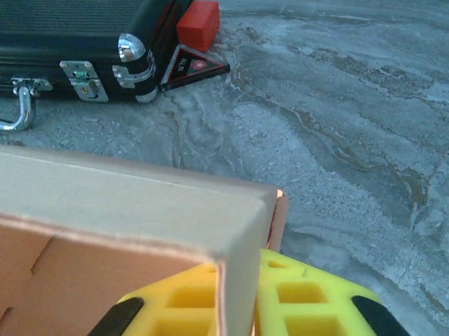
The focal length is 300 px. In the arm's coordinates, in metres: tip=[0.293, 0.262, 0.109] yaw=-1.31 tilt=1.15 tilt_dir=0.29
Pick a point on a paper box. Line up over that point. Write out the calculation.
Paper box: at (96, 227)
Where the gripper would land: (256, 324)
Gap right in the picture ~ -0.027 m
Gap up in the picture ~ -0.007 m (measured in the arm's xy plane; from this camera angle, the point appears above the landing spot)
Picture right, in the arm's axes = (cos(yaw), sin(yaw)) = (cos(-1.31), sin(-1.31)) = (0.258, -0.966)
Picture up, in the arm's axes = (-sin(yaw), cos(yaw)) = (0.966, 0.258)
Move = gap right * picture right + gap up * picture up = -0.027 * (0.258, -0.966) + (-0.007) * (0.966, 0.258) = (-0.014, 0.024) m
Goal = tip + move = (0.293, 0.262) + (-0.014, 0.024) = (0.279, 0.286) m
Distance to move = sqrt((-0.014)**2 + 0.024**2) = 0.028 m
Lined up to begin with (within 0.02 m)? 0.028 >= 0.02, so no
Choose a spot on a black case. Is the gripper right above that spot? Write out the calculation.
Black case: at (86, 36)
Where the gripper would land: (256, 324)
Gap right in the picture ~ -0.123 m
Gap up in the picture ~ 0.185 m
Picture right, in the arm's axes = (cos(yaw), sin(yaw)) = (cos(-1.31), sin(-1.31)) = (0.258, -0.966)
Picture up, in the arm's axes = (-sin(yaw), cos(yaw)) = (0.966, 0.258)
Move = gap right * picture right + gap up * picture up = -0.123 * (0.258, -0.966) + 0.185 * (0.966, 0.258) = (0.147, 0.167) m
Goal = tip + move = (0.293, 0.262) + (0.147, 0.167) = (0.440, 0.429) m
Distance to move = sqrt(0.147**2 + 0.167**2) = 0.222 m
Lined up (within 0.02 m)? 0.222 >= 0.02, so no
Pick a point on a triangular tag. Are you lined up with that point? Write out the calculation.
Triangular tag: at (191, 66)
Where the gripper would land: (256, 324)
Gap right in the picture ~ -0.056 m
Gap up in the picture ~ 0.227 m
Picture right, in the arm's axes = (cos(yaw), sin(yaw)) = (cos(-1.31), sin(-1.31)) = (0.258, -0.966)
Picture up, in the arm's axes = (-sin(yaw), cos(yaw)) = (0.966, 0.258)
Move = gap right * picture right + gap up * picture up = -0.056 * (0.258, -0.966) + 0.227 * (0.966, 0.258) = (0.205, 0.113) m
Goal = tip + move = (0.293, 0.262) + (0.205, 0.113) = (0.498, 0.375) m
Distance to move = sqrt(0.205**2 + 0.113**2) = 0.234 m
Lined up (within 0.02 m)? 0.234 >= 0.02, so no
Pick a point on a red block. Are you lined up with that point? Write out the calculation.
Red block: at (198, 25)
Where the gripper would land: (256, 324)
Gap right in the picture ~ -0.050 m
Gap up in the picture ~ 0.266 m
Picture right, in the arm's axes = (cos(yaw), sin(yaw)) = (cos(-1.31), sin(-1.31)) = (0.258, -0.966)
Picture up, in the arm's axes = (-sin(yaw), cos(yaw)) = (0.966, 0.258)
Move = gap right * picture right + gap up * picture up = -0.050 * (0.258, -0.966) + 0.266 * (0.966, 0.258) = (0.244, 0.117) m
Goal = tip + move = (0.293, 0.262) + (0.244, 0.117) = (0.537, 0.379) m
Distance to move = sqrt(0.244**2 + 0.117**2) = 0.271 m
Lined up (within 0.02 m)? 0.271 >= 0.02, so no
